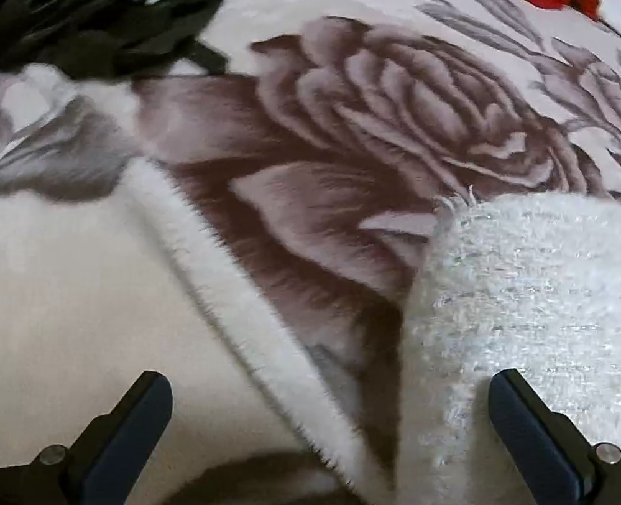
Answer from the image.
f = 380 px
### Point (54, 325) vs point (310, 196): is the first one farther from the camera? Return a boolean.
False

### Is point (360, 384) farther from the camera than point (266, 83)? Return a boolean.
False

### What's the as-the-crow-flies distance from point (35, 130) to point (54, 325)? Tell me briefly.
Straight-line distance, point (35, 130) to point (54, 325): 173 mm.

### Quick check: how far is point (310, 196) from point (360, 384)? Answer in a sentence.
The 3D distance between point (310, 196) and point (360, 384) comes to 114 mm.

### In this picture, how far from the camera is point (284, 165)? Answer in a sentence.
The depth of point (284, 165) is 237 mm.

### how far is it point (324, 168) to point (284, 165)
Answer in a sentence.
In the real scene, point (324, 168) and point (284, 165) are separated by 26 mm, point to point.

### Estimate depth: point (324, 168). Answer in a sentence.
Point (324, 168) sits 241 mm from the camera.

